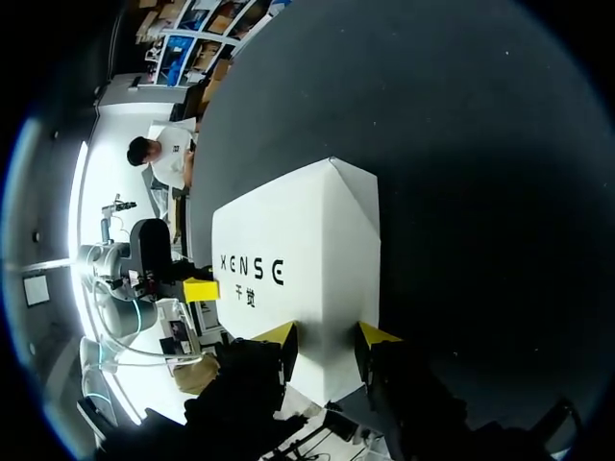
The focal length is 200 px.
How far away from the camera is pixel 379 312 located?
12.5 cm

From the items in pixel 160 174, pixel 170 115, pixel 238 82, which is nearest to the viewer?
pixel 238 82

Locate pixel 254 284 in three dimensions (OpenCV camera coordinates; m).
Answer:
(-0.048, 0.028, 0.137)

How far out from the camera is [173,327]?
7.289 feet

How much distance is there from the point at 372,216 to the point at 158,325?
11.513 ft

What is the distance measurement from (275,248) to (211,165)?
40.3cm

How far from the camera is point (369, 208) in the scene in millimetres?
110

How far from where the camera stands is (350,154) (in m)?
0.132

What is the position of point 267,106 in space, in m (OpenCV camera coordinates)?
(-0.071, -0.181, 0.210)

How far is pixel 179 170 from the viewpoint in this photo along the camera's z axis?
1.126 m

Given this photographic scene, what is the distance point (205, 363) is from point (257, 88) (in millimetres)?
2853

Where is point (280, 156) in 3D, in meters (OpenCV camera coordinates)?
(-0.043, -0.092, 0.192)

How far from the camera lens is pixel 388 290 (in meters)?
0.120

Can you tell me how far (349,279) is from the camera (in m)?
0.100

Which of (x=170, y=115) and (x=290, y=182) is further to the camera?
(x=170, y=115)

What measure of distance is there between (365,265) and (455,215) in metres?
0.056

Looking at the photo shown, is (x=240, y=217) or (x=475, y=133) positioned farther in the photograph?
(x=240, y=217)

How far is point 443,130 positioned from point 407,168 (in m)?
0.033

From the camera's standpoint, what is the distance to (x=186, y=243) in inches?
44.62

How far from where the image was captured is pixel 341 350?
9.9 cm

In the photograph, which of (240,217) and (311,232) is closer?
(311,232)

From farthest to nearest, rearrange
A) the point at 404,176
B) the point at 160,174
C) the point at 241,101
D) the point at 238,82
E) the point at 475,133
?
1. the point at 160,174
2. the point at 238,82
3. the point at 241,101
4. the point at 404,176
5. the point at 475,133

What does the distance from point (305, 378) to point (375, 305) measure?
63mm
